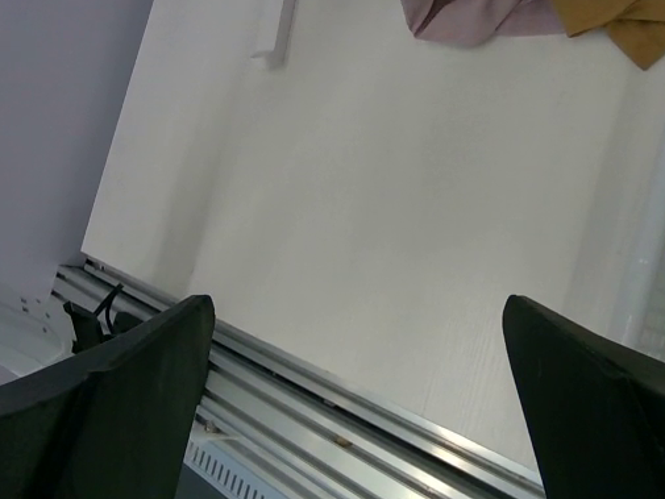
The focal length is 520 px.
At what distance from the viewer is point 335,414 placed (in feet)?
1.617

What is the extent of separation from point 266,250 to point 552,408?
0.483 m

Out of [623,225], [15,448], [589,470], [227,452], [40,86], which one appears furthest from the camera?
[40,86]

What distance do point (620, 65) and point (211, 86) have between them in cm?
49.8

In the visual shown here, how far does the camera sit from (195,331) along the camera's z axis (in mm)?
135

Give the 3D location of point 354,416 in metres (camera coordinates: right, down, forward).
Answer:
(0.021, 0.154, 0.480)

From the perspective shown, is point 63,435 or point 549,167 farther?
point 549,167

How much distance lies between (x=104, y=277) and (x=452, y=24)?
626 millimetres

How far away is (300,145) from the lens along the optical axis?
569mm

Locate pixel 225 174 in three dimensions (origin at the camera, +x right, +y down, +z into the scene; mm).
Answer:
(-130, -93, 641)

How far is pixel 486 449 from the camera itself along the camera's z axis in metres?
0.397

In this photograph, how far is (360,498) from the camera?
45.8 centimetres

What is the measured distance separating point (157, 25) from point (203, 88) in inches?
7.39

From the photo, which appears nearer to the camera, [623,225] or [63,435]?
[63,435]

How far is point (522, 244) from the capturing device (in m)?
0.403

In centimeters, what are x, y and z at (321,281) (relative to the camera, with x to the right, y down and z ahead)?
(-1.0, 3.2, 52.2)

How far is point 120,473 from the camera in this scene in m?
0.095

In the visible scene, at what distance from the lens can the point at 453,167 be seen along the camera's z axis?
450 mm

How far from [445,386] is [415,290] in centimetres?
8.6

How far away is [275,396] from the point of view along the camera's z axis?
21.10 inches

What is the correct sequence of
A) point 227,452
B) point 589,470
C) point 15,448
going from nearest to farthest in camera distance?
point 15,448, point 589,470, point 227,452

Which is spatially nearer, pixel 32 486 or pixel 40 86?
pixel 32 486

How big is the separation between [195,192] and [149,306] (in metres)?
0.165
